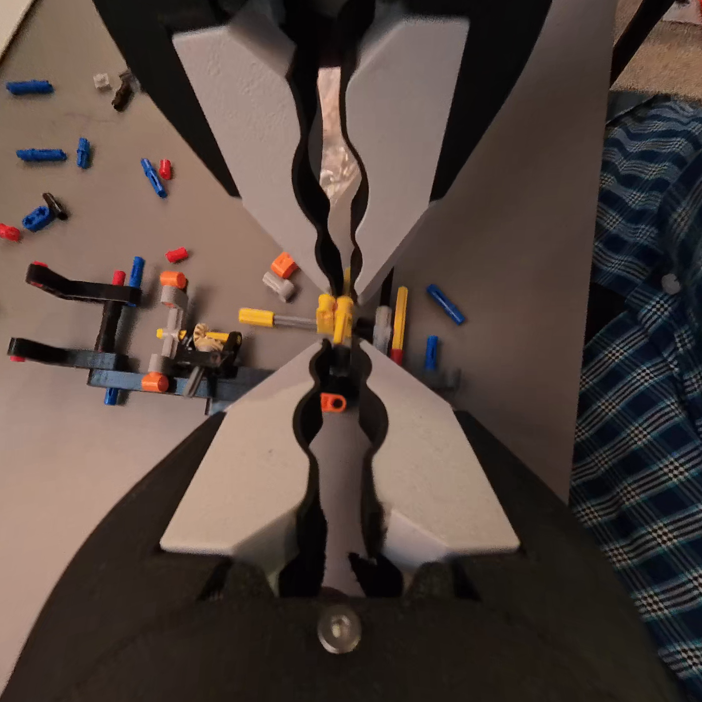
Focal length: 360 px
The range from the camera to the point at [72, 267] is 0.186 m.
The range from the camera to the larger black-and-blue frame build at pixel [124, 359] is 0.167 m.
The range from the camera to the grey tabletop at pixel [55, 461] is 0.157 m.
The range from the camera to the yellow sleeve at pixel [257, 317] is 0.168 m.
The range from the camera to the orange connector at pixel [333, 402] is 0.159 m.
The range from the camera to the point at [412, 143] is 0.096 m.
